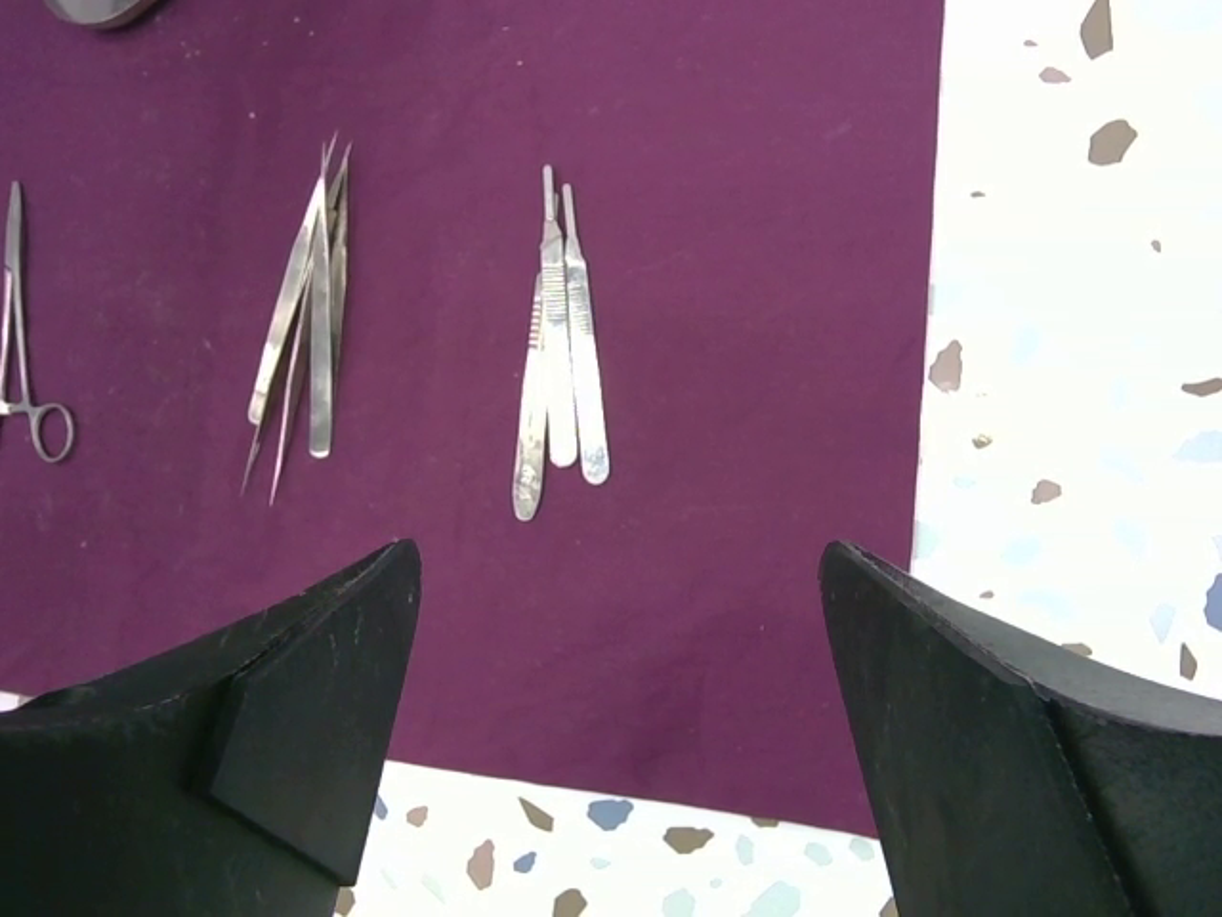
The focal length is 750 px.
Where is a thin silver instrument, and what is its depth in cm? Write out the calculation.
Pixel: (587, 383)
Edges: (564, 186), (597, 484)
Span in pixels = sqrt((597 - 564)^2 + (484 - 186)^2) = 300 px
True span: about 12.4 cm
Distance from the camera = focal length * true span / span in pixels = 750 * 12.4 / 300 = 31.0 cm
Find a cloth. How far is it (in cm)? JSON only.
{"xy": [625, 644], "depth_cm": 29.6}
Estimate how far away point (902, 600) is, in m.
0.107
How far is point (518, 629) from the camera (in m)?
0.305
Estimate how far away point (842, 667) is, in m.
0.135
